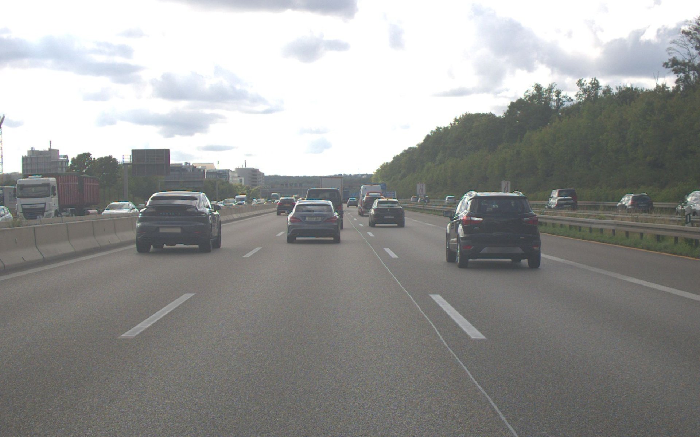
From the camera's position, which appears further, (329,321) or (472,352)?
(329,321)

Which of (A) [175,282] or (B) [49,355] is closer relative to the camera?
(B) [49,355]

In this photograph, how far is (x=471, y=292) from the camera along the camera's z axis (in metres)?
19.4

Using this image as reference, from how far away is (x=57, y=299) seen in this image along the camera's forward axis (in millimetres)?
18058

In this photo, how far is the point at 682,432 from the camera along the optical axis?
321 inches

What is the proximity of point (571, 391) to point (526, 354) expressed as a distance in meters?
2.27

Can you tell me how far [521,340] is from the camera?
13.3 meters

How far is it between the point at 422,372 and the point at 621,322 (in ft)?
16.2

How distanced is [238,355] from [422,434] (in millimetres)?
4114

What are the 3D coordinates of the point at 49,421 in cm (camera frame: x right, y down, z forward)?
(-199, 137, 831)

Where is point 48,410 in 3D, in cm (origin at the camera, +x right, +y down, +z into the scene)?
(-212, 138, 887)

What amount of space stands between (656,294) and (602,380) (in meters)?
9.24

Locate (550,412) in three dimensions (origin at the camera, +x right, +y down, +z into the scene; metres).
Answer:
(1.42, 1.38, 8.76)

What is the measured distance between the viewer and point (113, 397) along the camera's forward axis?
9.42 metres

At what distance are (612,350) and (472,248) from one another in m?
14.4

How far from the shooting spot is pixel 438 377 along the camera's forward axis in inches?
413

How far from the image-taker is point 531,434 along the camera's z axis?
8.14 meters

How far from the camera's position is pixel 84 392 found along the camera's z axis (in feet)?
31.8

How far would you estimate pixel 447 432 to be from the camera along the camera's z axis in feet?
26.5

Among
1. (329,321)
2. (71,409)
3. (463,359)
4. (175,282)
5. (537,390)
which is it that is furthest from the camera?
(175,282)

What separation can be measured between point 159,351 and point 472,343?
128 inches

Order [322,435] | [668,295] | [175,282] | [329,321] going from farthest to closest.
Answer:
[175,282], [668,295], [329,321], [322,435]

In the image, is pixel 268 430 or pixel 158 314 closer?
pixel 268 430
